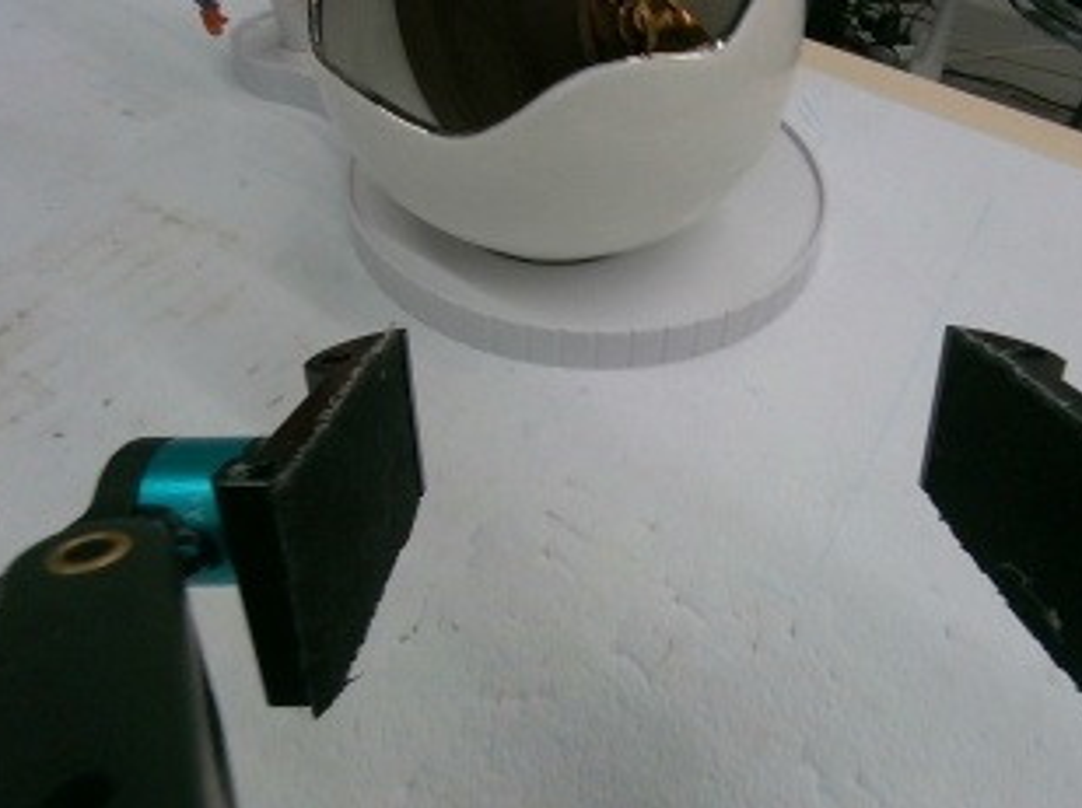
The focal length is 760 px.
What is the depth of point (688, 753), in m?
0.158
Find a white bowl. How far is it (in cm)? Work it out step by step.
Location: (569, 183)
Edge pixels: (341, 131), (775, 131)
Size in pixels = 775 − 341 = 434 px
Real size ≈ 11.3 cm
Distance = focal length × real size ÷ size in pixels = 760 × 11.3 ÷ 434 = 19.8 cm
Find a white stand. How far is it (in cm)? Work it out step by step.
Location: (646, 306)
Edge pixels: (377, 279), (816, 236)
Size in pixels = √((816 − 377)² + (279 − 236)²) = 441 px
Real size ≈ 14.2 cm
Distance = focal length × real size ÷ size in pixels = 760 × 14.2 ÷ 441 = 24.5 cm
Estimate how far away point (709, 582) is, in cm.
18.3
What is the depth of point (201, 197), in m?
0.262
